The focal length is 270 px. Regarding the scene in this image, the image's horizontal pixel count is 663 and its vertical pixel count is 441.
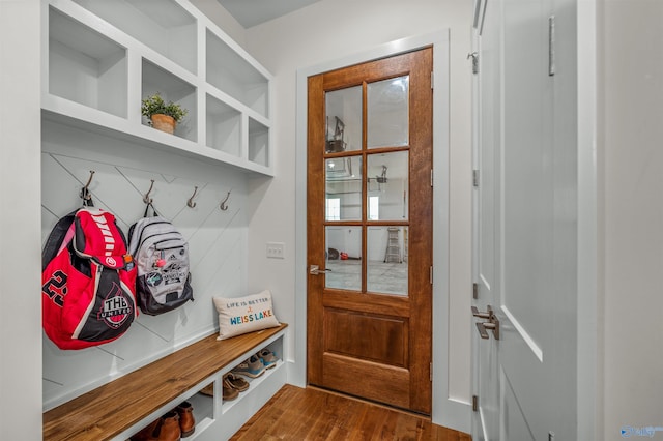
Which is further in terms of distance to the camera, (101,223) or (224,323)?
(224,323)

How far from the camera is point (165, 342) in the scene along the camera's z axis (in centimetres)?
156

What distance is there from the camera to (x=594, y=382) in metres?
0.39

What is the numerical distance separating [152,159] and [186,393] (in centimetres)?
119

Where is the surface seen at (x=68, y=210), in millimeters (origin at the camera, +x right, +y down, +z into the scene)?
(-1119, -42, 1171)

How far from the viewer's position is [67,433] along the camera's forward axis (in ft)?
3.17

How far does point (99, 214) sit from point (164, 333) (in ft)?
2.52

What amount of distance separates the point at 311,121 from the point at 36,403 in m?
1.83

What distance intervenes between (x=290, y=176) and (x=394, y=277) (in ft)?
3.36

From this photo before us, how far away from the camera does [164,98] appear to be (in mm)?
1539

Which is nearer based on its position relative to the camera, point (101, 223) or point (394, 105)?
point (101, 223)

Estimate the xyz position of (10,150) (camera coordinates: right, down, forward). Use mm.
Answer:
(-847, -185, 726)

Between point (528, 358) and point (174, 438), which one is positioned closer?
point (528, 358)

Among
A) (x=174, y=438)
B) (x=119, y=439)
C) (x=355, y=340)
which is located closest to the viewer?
(x=119, y=439)

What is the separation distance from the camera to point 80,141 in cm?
120

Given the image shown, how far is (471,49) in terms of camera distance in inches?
60.7

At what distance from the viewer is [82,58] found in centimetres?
122

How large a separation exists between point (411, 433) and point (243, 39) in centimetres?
298

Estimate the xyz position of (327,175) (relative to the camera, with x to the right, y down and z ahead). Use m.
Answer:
(-0.03, -0.32, 1.92)

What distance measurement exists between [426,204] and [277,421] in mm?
1554

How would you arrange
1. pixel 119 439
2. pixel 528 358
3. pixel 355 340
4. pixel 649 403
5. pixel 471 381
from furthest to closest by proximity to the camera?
pixel 355 340 > pixel 471 381 > pixel 119 439 > pixel 528 358 > pixel 649 403

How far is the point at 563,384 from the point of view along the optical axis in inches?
18.4

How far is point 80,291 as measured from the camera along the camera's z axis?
41.8 inches
